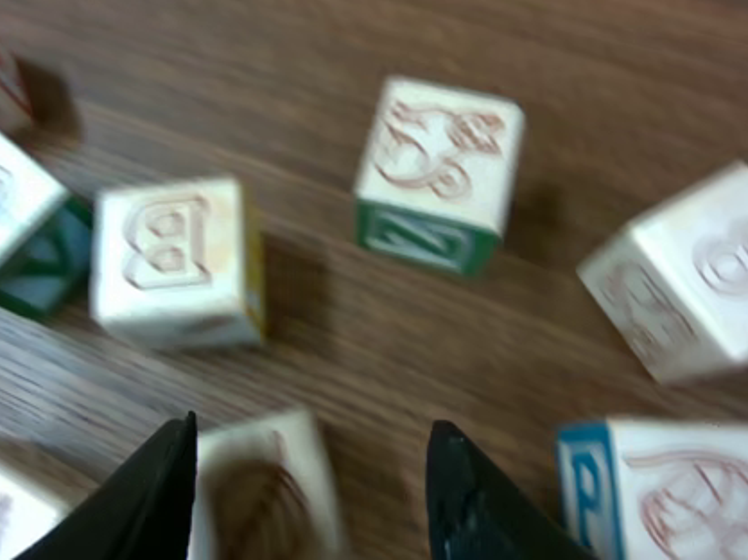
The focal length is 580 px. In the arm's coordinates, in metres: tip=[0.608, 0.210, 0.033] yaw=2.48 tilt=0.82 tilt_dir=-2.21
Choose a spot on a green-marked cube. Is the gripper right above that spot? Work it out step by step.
Green-marked cube: pixel (438, 164)
Spot straight below the gripper: (311, 450)
Offset right in the picture ≈ 0.026 m
Offset up in the picture ≈ 0.057 m
Picture right, in the arm's axes = (cos(yaw), sin(yaw)) = (cos(2.48), sin(2.48)) = (-0.789, 0.614)
Picture up, in the arm's axes = (-sin(yaw), cos(yaw)) = (-0.614, -0.789)
Move = offset right × picture right + offset up × picture up = 0.026 × (-0.789, 0.614) + 0.057 × (-0.614, -0.789) = (-0.056, -0.029) m
New position = tip + move = (0.608, 0.210) + (-0.056, -0.029) = (0.552, 0.181) m
Length of the move = √((-0.056)² + (-0.029)²) = 0.063 m
Lined up (within 0.02 m)? 0.063 ≥ 0.02, so no
